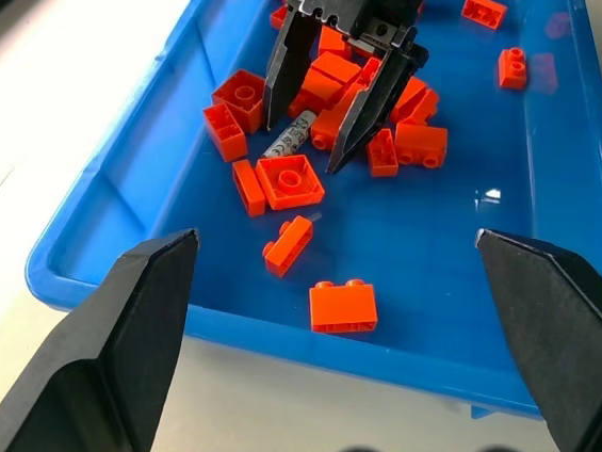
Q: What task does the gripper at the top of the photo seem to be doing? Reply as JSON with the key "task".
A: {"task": "picking up an item from a pile of small pieces"}
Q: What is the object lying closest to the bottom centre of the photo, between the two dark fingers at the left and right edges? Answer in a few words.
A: A toy building brick
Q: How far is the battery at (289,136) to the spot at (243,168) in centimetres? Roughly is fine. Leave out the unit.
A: 3
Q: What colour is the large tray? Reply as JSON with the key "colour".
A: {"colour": "blue"}
